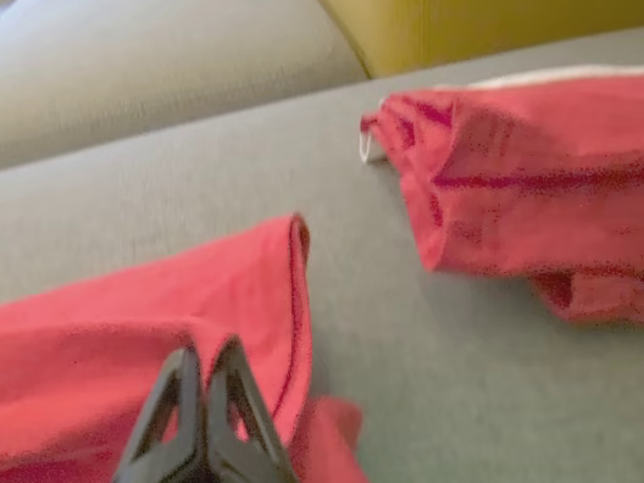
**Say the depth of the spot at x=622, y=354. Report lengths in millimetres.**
197

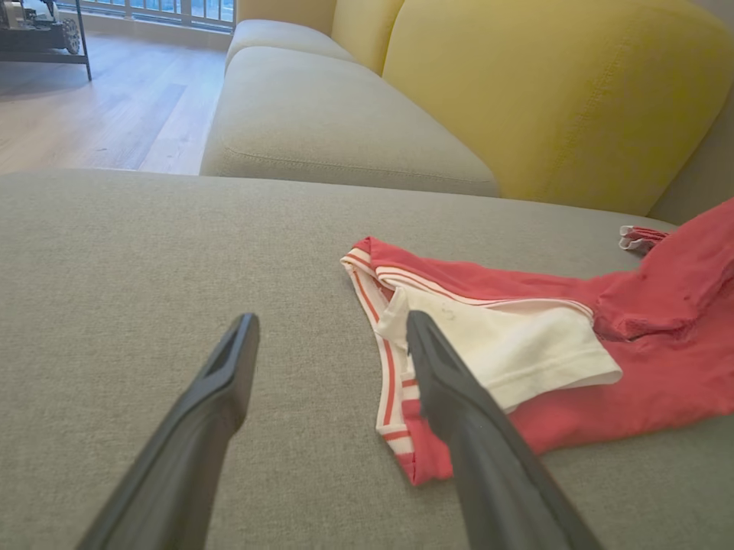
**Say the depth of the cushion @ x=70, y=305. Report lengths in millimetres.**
218

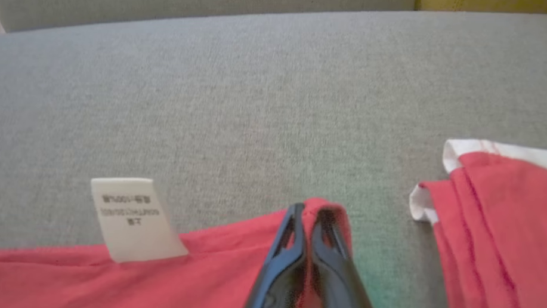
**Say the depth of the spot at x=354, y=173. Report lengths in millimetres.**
137

